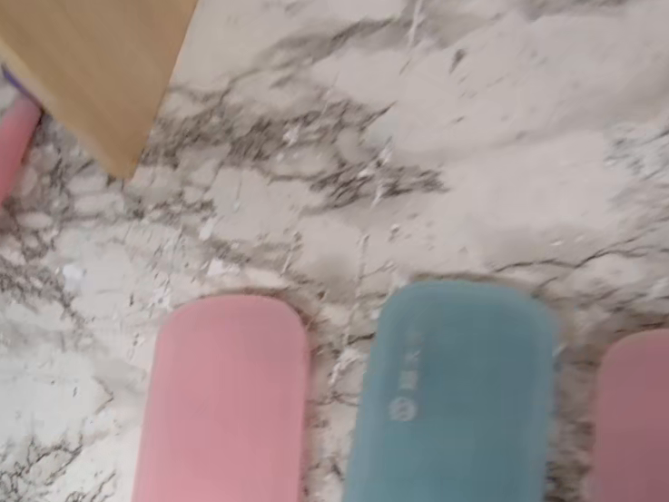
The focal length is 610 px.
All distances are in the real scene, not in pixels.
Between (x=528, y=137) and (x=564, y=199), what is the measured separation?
0.116 ft

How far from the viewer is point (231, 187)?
0.34 metres

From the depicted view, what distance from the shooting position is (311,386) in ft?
0.92

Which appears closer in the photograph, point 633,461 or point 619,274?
point 633,461

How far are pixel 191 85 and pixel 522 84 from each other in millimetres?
188

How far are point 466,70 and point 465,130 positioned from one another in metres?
0.03

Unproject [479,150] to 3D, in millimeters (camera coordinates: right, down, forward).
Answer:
(71, -44, 311)

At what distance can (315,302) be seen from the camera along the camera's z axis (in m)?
0.30

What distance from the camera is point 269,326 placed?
277mm

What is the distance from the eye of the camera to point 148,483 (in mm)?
258

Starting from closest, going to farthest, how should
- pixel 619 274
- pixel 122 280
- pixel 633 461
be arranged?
pixel 633 461 → pixel 619 274 → pixel 122 280

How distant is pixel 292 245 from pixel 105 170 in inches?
4.77

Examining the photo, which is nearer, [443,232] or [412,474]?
[412,474]

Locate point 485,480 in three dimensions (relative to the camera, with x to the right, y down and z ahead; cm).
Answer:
(5.9, 8.5, 23.6)

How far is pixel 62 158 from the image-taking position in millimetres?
374

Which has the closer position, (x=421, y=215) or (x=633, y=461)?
(x=633, y=461)

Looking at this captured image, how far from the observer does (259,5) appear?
38.7cm

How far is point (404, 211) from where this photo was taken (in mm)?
307

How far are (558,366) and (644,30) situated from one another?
165 mm

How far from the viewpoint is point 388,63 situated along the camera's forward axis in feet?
1.14

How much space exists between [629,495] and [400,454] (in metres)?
0.09

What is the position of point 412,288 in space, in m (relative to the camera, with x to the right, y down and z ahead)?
(0.034, 0.017, 0.271)

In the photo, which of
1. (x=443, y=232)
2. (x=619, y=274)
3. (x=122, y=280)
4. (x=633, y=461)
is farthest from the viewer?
(x=122, y=280)
